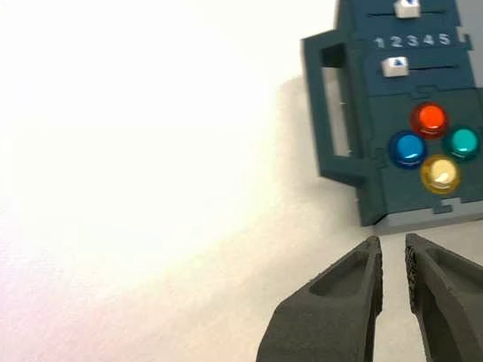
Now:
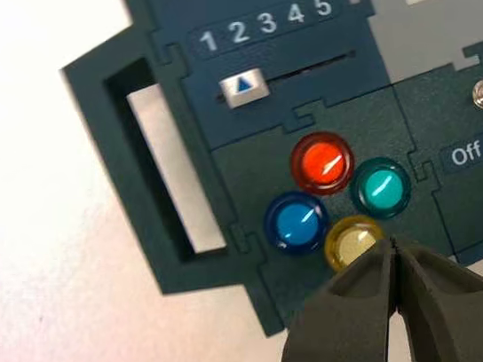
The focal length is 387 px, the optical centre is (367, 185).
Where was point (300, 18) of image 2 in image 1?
[430, 42]
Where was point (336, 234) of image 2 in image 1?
[429, 162]
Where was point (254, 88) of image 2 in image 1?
[402, 66]
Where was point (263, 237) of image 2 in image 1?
[386, 152]
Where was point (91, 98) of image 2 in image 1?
[312, 56]
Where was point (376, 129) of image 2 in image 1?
[464, 109]
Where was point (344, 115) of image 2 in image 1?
[446, 97]
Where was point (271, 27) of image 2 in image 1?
[414, 43]
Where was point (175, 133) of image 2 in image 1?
hidden
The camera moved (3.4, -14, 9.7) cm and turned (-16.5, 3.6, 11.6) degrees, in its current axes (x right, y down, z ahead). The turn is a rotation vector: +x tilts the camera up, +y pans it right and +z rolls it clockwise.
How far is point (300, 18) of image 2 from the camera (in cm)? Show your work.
Same point in image 1: (430, 42)
Lens distortion: small
Without the rotation = (430, 42) rotated by (16.5, -3.6, -11.6) degrees = (367, -112)
Disparity in y = -112 - 18 = -130 px
Pixels from centre = -112 - 185 = -297 px
Depth = (focal length * move down - pixels from centre * move ahead) / disparity = (387 * (-14) - (-297) * 9.7) / (-130) = (-5418 - (-2880.9)) / (-130) = -2537.1 / (-130) = 19.5 cm
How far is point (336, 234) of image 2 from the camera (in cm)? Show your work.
Same point in image 1: (429, 162)
Lens distortion: small
Without the rotation = (429, 162) rotated by (16.5, -3.6, -11.6) degrees = (390, 36)
Disparity in y = 36 - 234 = -198 px
Pixels from centre = 36 - 185 = -149 px
Depth = (focal length * move down - pixels from centre * move ahead) / disparity = (387 * (-14) - (-149) * 9.7) / (-198) = (-5418 - (-1445.3)) / (-198) = -3972.7 / (-198) = 20.1 cm
